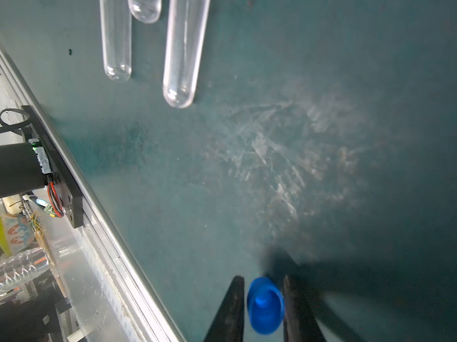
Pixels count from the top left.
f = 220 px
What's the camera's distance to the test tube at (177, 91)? 0.107 metres.
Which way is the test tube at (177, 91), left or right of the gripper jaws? Left.
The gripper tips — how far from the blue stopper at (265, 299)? 0.007 metres.
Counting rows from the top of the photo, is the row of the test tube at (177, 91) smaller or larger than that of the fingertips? Smaller.
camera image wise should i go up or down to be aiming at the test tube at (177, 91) Up.
